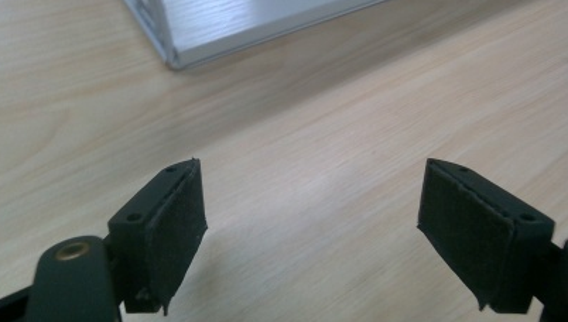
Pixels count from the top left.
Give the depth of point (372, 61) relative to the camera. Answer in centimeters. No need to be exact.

19

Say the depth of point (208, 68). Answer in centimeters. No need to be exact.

17

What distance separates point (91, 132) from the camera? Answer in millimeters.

144

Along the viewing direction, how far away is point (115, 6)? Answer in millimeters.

187

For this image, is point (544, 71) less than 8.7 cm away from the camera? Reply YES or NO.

NO

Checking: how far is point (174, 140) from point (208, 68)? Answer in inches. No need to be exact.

2

